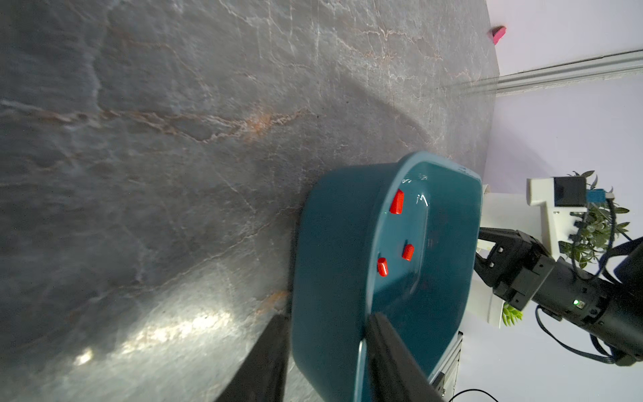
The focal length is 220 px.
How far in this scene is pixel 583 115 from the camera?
563 mm

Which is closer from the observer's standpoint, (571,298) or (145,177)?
(145,177)

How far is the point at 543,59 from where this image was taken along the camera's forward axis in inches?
22.73

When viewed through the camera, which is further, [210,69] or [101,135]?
[210,69]

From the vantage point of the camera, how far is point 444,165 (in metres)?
0.151

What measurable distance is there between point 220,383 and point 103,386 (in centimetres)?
5.3

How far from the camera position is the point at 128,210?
0.087m

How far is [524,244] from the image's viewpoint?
10.02 inches

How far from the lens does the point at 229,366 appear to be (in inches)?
4.94

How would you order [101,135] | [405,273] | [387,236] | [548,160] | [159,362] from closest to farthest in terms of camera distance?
1. [101,135]
2. [159,362]
3. [387,236]
4. [405,273]
5. [548,160]

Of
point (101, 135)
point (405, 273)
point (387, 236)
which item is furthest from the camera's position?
point (405, 273)

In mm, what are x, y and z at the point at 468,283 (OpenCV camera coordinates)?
(166, 92, 261)

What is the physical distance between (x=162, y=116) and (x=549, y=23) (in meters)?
0.739

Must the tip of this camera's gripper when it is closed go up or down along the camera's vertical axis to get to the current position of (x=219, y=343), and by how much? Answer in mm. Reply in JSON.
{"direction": "down", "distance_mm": 21}

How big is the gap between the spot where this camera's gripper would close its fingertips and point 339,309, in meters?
0.010

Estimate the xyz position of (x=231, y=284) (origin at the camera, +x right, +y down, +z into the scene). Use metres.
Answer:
(-0.049, 0.043, 0.121)

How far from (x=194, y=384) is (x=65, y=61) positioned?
0.135 m

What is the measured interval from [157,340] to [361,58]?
0.676 ft

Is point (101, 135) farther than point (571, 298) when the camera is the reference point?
No

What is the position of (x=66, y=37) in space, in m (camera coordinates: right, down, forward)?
(-0.082, -0.048, 0.072)

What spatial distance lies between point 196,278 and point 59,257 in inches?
1.81

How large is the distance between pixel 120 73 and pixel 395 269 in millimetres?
258

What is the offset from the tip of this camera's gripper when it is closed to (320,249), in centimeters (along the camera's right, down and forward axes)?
(-0.2, -2.6, 2.4)

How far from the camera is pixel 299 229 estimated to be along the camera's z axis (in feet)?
0.494

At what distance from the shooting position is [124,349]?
3.59 inches

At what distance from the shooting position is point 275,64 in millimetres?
125

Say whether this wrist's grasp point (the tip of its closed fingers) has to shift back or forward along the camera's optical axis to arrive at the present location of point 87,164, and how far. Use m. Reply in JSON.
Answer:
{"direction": "back", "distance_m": 0.017}
